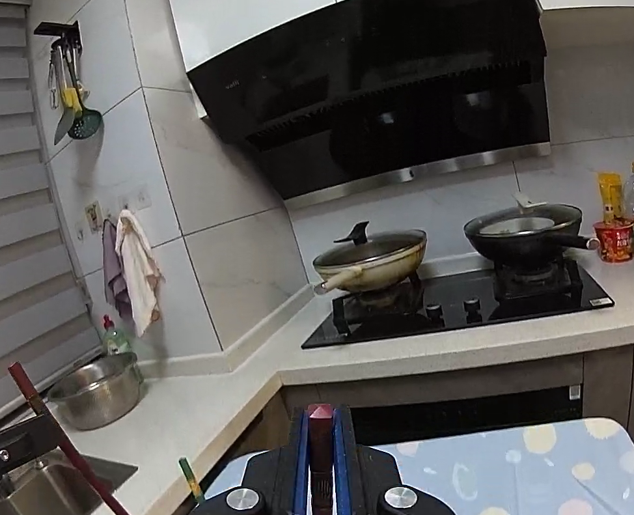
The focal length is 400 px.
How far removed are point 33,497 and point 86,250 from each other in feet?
2.314

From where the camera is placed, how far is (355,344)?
0.916 m

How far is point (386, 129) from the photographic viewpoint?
44.19 inches

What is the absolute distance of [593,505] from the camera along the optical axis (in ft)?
1.088

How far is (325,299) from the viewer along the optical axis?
4.583 feet

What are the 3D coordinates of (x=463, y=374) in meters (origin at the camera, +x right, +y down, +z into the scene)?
(0.298, 0.230, 0.752)

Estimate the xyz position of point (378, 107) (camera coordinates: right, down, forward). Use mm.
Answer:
(166, -420, 1061)

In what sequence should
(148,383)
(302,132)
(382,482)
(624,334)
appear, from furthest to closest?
1. (302,132)
2. (148,383)
3. (624,334)
4. (382,482)

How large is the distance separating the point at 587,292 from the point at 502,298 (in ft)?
0.714

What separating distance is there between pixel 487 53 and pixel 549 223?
436 millimetres

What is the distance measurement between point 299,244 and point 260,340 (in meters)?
0.469

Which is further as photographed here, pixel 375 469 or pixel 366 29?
pixel 366 29

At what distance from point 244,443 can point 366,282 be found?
48.7 centimetres

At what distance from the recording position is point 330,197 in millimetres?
1336

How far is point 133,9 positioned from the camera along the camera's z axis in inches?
33.93

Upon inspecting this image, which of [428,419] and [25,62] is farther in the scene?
[25,62]

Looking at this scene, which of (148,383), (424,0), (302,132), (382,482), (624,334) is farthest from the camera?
(302,132)

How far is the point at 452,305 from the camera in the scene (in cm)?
96.2

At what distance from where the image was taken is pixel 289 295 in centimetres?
133.5

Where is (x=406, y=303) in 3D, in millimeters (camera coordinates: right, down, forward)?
(235, 118, 1038)

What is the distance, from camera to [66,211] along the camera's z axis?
1.066m

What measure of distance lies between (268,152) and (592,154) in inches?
40.46

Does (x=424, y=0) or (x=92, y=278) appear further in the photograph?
(x=92, y=278)
